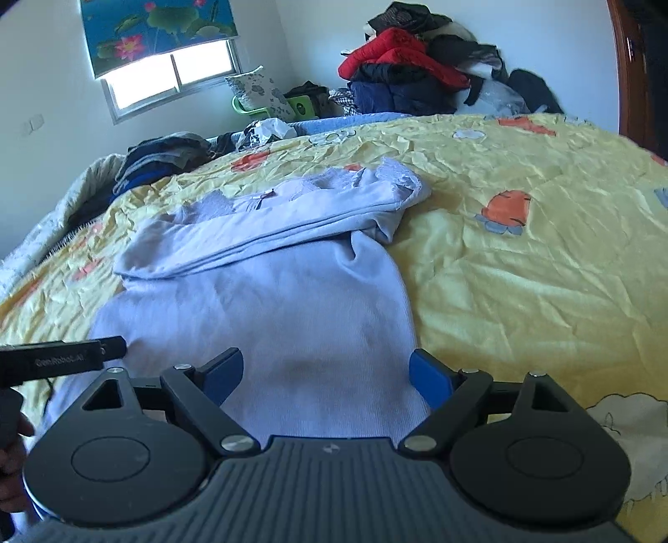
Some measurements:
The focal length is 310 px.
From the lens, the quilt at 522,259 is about 18.9 centimeters away.
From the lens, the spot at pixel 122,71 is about 138.4 centimeters away.
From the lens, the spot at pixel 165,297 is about 25.0 centimeters away.
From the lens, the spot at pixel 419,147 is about 43.9 centimeters away.
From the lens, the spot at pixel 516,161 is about 33.2 centimeters away.
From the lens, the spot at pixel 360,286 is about 20.0 centimeters away.
